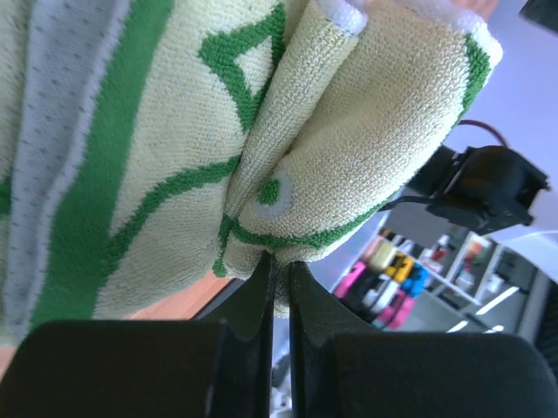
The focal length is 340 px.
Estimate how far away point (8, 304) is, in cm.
8.2
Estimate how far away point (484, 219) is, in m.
0.341
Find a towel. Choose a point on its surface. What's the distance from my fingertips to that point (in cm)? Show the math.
Where the fingertips would meet: at (282, 258), depth ≈ 14.9 cm
Towel: at (200, 135), depth ≈ 9.7 cm
Ahead = object depth - fingertip depth = 9.7 - 14.9 = -5.2 cm
Right of the fingertips ≈ -2.3 cm
Down from the fingertips ≈ -4.2 cm
Distance = sqrt(ahead^2 + right^2 + down^2) = sqrt((-5.2)^2 + (-2.3)^2 + (-4.2)^2) = 7.1 cm
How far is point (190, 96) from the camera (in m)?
0.086
